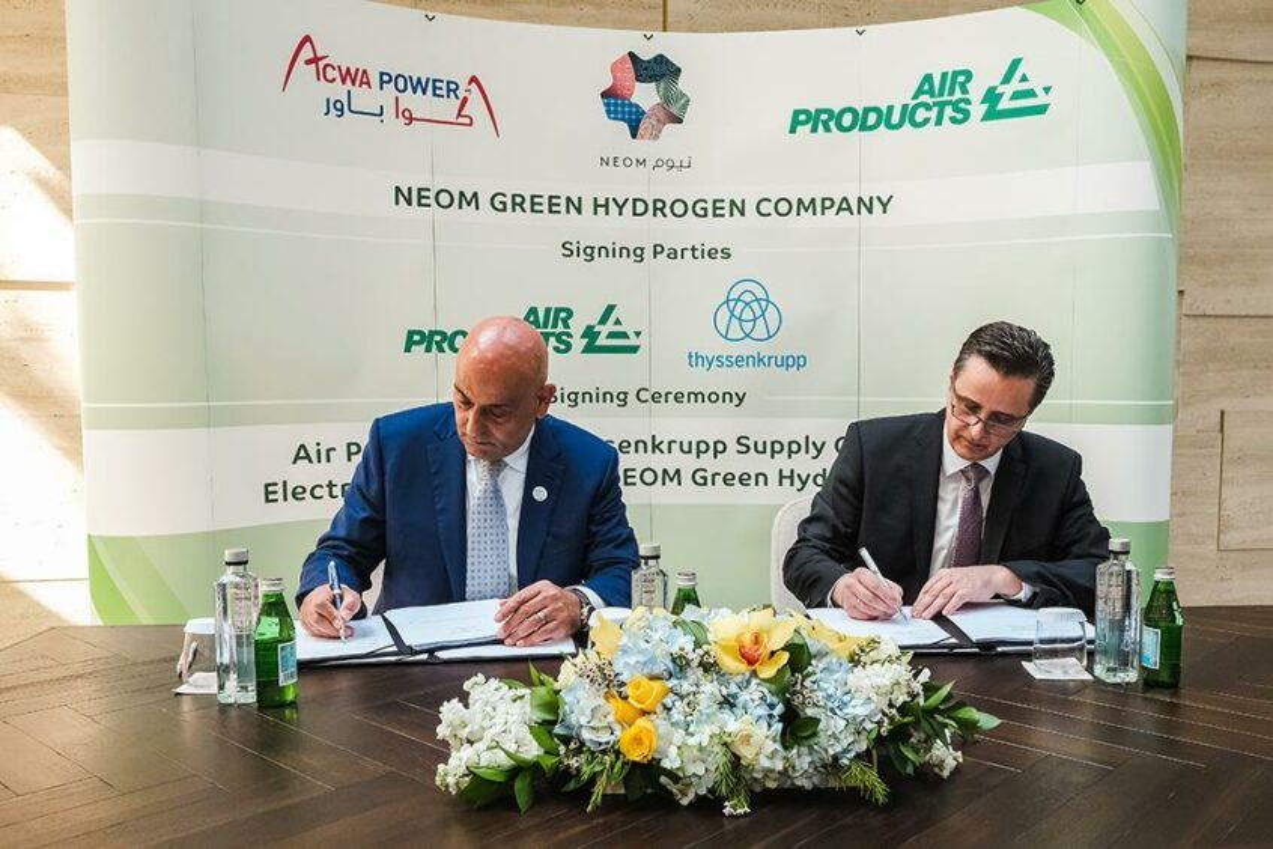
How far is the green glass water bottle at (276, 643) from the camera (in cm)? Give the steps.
Opposite edges: (272, 578), (277, 708)
Physical size ≈ 21.8 cm
Size in the image = √((277 − 272)² + (708 − 578)²) = 130 px
Focal length ≈ 1000 px
Distance from the camera = focal length × physical size / size in the image = 1000 × 21.8 / 130 = 167.7 cm
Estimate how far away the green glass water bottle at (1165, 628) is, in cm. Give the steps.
Opposite edges: (1167, 567), (1160, 688)
Physical size ≈ 21.5 cm
Size in the image = √((1167 − 1160)² + (688 − 567)²) = 121 px
Distance from the camera = focal length × physical size / size in the image = 1000 × 21.5 / 121 = 177.7 cm
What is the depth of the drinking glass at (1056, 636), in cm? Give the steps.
Opposite edges: (1061, 607), (1061, 673)
Physical size ≈ 12.4 cm
Size in the image = 673 − 607 = 66 px
Distance from the camera = focal length × physical size / size in the image = 1000 × 12.4 / 66 = 187.9 cm
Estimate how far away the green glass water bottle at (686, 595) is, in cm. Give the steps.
Opposite edges: (679, 571), (679, 614)
Physical size ≈ 7.5 cm
Size in the image = 614 − 571 = 43 px
Distance from the camera = focal length × physical size / size in the image = 1000 × 7.5 / 43 = 174.4 cm
